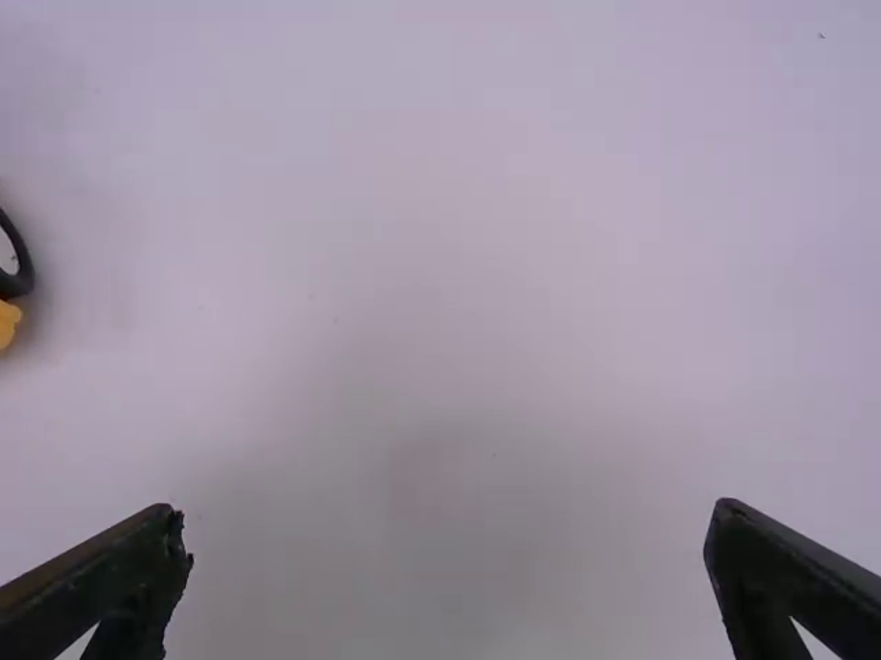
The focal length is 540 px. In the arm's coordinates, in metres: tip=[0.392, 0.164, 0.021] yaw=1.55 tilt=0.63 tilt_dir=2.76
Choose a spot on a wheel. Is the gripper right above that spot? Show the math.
Wheel: at (15, 259)
Going straight down, the gripper lands at: (396, 489)
Gap right in the picture ≈ -0.092 m
Gap up in the picture ≈ 0.058 m
Picture right, in the arm's axes = (cos(yaw), sin(yaw)) = (cos(1.55), sin(1.55)) = (0.021, 1.000)
Picture up, in the arm's axes = (-sin(yaw), cos(yaw)) = (-1.000, 0.021)
Move = gap right · picture right + gap up · picture up = -0.092 · (0.021, 1.000) + 0.058 · (-1.000, 0.021) = (-0.060, -0.091) m
Target = tip + move = (0.392, 0.164) + (-0.060, -0.091) = (0.332, 0.073) m
Distance to move = √((-0.060)² + (-0.091)²) = 0.109 m
Lined up (within 0.02 m)? 0.109 ≥ 0.02, so no
